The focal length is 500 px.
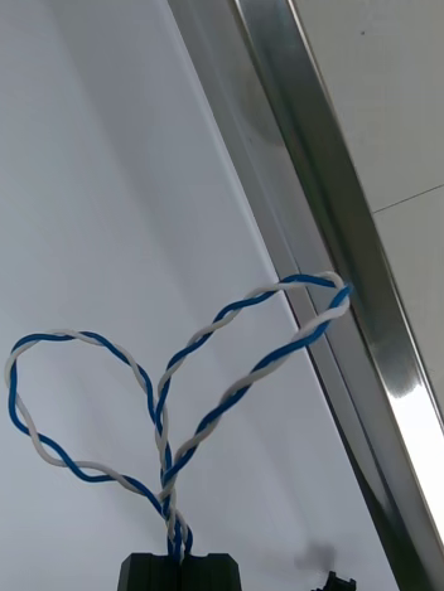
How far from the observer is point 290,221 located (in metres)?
0.129

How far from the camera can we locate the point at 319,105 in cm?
10.9

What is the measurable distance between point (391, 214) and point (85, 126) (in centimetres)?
8.8

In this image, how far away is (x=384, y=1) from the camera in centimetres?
13.4

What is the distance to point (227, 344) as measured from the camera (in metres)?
0.147

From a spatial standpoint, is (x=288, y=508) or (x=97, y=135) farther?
(x=288, y=508)

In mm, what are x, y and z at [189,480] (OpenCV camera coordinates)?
(-10, 59, 156)

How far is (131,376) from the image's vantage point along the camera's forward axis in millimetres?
148

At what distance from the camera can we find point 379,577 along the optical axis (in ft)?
0.538

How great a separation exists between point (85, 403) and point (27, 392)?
1.8cm

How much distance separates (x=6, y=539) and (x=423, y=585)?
0.448 ft

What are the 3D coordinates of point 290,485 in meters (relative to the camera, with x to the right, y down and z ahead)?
(0.022, 0.061, 0.158)

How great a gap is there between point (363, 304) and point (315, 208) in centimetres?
2.5

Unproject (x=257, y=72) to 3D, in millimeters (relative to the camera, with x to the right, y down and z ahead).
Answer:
(7, -46, 107)

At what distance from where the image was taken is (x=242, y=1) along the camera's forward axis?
10.4cm

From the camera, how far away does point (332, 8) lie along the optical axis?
133 millimetres

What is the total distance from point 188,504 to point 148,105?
0.121 meters

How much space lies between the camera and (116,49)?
0.426 feet

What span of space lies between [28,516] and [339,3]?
0.176m

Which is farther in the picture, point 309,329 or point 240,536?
point 240,536

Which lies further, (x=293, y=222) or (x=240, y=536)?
(x=240, y=536)
